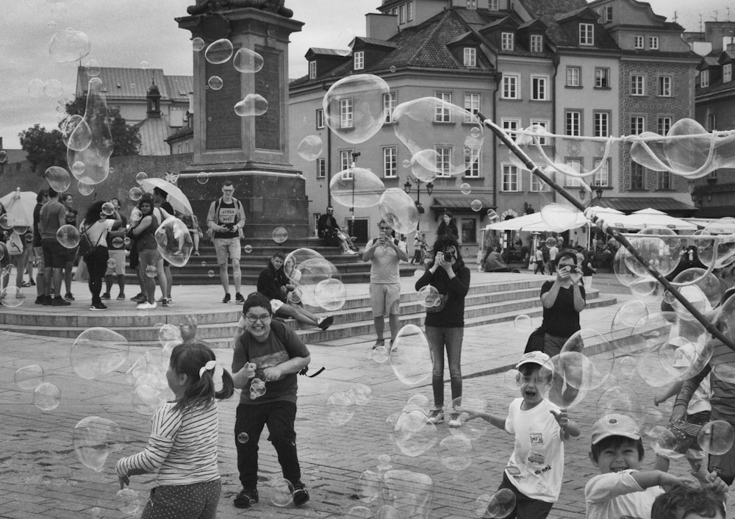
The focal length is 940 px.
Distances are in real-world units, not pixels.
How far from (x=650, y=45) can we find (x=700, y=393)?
5875cm

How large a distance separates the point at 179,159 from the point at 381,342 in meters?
44.4

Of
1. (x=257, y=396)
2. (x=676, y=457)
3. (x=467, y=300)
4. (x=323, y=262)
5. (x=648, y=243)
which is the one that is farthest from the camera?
(x=467, y=300)

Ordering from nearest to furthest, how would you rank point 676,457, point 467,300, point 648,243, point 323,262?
point 676,457 < point 648,243 < point 323,262 < point 467,300

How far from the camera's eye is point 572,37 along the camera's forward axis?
59.1 meters

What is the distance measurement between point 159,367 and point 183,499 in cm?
249

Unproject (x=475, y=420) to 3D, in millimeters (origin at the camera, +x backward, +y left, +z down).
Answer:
(-8844, -1017, 1514)

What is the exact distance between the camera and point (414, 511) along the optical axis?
19.5 ft

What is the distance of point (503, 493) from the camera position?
4.77 metres

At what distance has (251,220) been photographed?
20.5 metres

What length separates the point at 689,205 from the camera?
5969 centimetres

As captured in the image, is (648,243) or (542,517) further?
(648,243)

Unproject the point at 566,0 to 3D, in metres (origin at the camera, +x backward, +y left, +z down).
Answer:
(-64.88, -13.69, -17.83)

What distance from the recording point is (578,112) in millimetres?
58312

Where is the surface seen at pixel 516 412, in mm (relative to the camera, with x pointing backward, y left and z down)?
(-5059, -799, 819)

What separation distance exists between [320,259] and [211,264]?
329 inches

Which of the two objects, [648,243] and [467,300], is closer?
[648,243]

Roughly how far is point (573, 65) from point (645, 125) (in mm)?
6197

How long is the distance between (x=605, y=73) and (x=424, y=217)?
15.5 meters

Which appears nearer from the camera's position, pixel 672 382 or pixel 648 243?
pixel 672 382

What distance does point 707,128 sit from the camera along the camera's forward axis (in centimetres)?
6269

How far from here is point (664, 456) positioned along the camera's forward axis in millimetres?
4562

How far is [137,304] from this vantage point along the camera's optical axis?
1423 centimetres
